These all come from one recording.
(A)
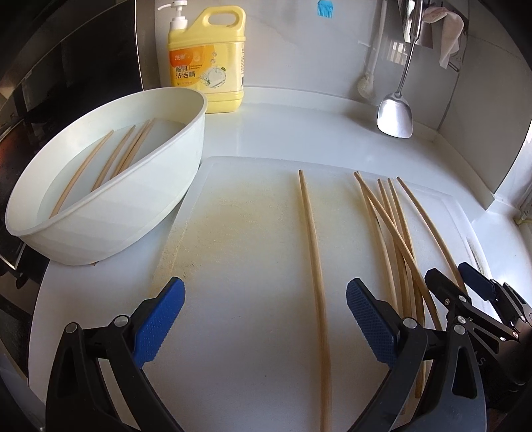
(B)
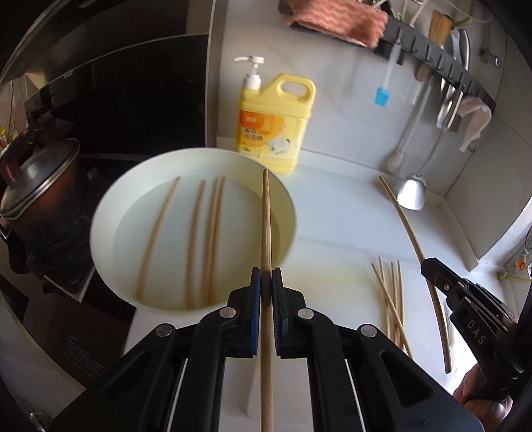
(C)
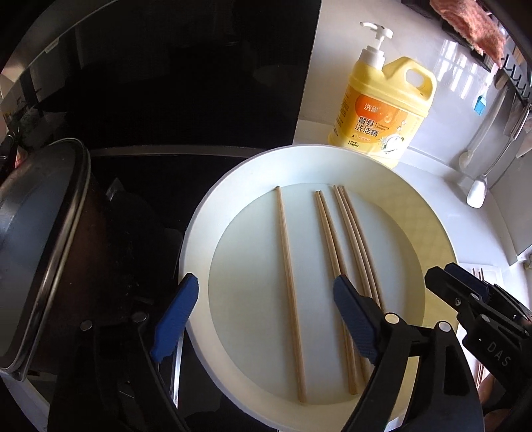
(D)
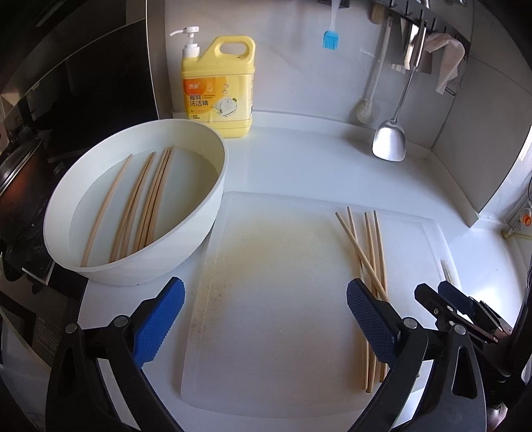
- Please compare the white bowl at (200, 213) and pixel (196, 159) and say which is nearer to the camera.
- the white bowl at (200, 213)
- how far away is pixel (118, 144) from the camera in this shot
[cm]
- 28.5 cm
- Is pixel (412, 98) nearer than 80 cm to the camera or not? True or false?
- true
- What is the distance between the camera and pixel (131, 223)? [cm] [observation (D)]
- 22.3 cm
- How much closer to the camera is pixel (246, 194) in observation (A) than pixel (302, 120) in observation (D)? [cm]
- 24.5 cm
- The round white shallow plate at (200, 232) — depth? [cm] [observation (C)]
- 16.1 cm
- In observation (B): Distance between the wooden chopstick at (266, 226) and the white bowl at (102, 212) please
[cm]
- 24.7 cm
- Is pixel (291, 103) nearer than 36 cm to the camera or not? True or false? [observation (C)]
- true
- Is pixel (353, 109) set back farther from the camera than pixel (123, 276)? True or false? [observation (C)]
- true
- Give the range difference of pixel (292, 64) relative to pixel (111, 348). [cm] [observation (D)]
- 29.2 cm
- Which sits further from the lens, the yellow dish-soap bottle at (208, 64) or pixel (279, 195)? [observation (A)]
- the yellow dish-soap bottle at (208, 64)
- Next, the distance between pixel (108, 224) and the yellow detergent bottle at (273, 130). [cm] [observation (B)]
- 33.1 cm
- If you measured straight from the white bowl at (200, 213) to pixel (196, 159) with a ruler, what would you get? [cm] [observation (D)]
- 17.1 cm
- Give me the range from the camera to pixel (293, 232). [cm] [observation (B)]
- 24.5 cm
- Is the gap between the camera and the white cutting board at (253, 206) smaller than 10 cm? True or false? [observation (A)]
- false
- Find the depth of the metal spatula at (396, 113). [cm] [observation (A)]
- 31.2 cm
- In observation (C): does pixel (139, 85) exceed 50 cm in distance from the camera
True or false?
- false
